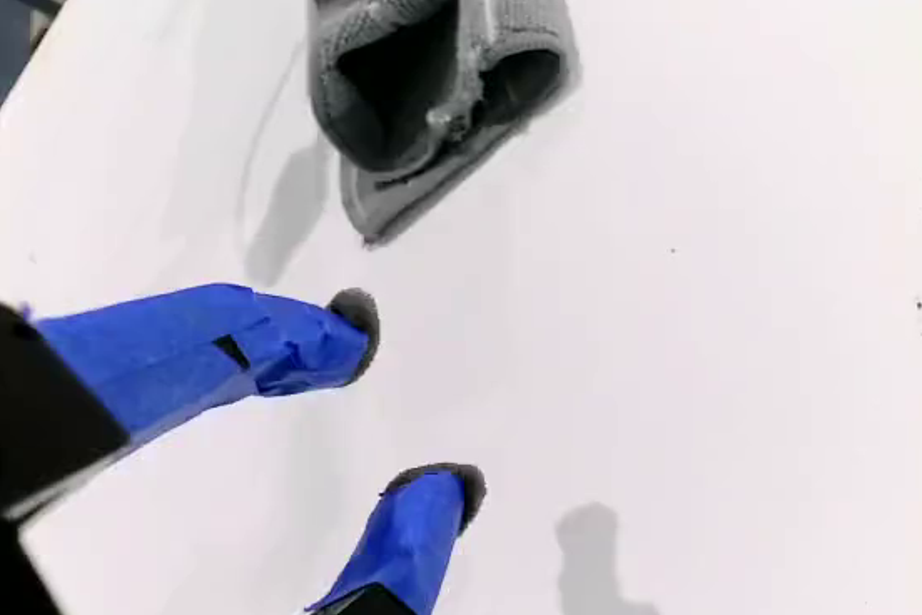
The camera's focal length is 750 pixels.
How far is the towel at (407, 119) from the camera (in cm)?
26.5
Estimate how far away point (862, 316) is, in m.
0.168
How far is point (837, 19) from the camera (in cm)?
18.3
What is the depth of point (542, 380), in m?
0.224
